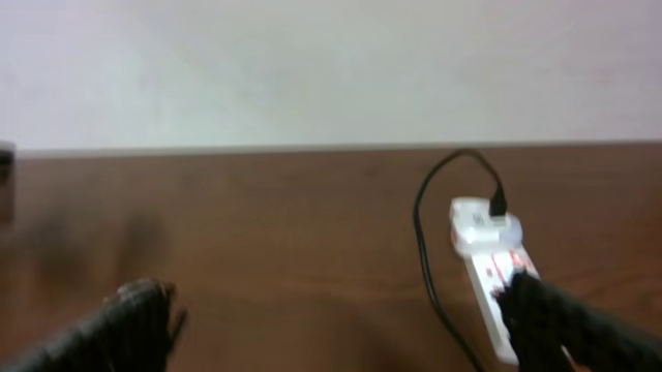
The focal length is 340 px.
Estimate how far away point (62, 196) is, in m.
0.578
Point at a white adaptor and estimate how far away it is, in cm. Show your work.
Position in the image: (486, 237)
Edges: (473, 286), (531, 263)
Span in pixels = √((531 - 473)² + (286 - 263)²) = 62 px
Real span ≈ 7.0 cm
Distance from the camera = focal length · real span / span in pixels = 340 · 7.0 / 62 = 38.4 cm
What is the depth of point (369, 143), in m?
0.650
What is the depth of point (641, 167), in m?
0.521
